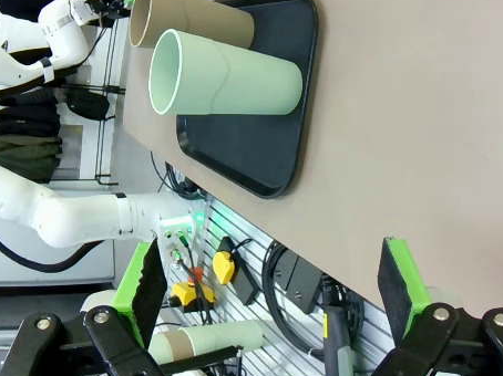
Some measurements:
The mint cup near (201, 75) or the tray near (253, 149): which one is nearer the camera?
The mint cup.
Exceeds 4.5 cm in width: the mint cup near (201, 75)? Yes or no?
Yes.
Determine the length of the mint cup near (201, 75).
17.0 cm.
